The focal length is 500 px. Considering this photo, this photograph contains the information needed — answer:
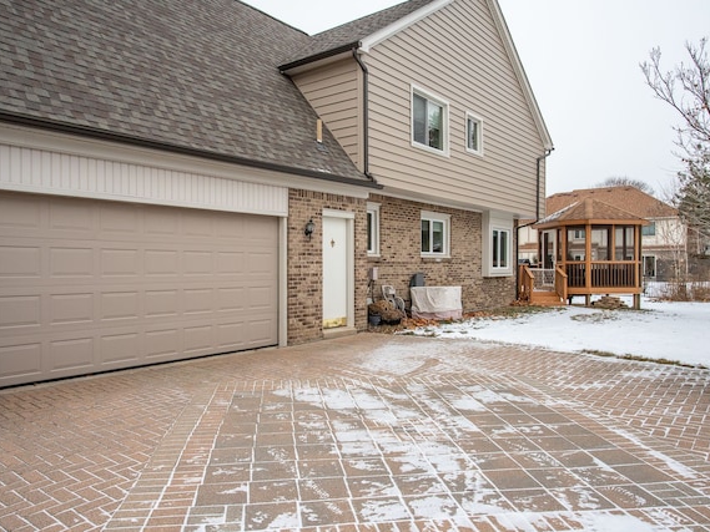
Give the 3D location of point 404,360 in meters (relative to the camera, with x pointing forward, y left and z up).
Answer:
(7.40, -0.75, -1.42)

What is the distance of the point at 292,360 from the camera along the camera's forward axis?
7418 mm

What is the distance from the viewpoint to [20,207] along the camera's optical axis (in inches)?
224

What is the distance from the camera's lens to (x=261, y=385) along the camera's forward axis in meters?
5.94

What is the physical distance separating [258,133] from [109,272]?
3.41 m

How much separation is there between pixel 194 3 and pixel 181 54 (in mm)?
3041

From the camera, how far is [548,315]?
45.7 ft

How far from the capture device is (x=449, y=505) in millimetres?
3080

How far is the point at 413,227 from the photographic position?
41.0 feet

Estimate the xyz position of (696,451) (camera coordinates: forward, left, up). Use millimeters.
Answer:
(3987, -2743, -1492)

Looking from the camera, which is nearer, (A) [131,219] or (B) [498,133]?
(A) [131,219]

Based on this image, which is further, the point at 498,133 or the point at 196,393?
the point at 498,133

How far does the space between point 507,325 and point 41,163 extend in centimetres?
965

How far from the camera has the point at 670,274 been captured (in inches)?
925

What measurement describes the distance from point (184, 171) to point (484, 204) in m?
9.21

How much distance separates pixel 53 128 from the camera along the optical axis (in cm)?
558

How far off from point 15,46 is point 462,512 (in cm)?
723

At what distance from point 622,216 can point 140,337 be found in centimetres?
1612

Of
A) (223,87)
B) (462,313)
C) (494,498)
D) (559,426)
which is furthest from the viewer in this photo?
(462,313)

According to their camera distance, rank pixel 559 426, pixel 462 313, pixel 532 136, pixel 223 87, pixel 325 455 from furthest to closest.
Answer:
1. pixel 532 136
2. pixel 462 313
3. pixel 223 87
4. pixel 559 426
5. pixel 325 455

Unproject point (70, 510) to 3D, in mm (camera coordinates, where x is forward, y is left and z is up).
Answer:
(2972, 1710, -1470)

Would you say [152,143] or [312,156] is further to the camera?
[312,156]

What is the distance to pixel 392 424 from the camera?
15.0 feet
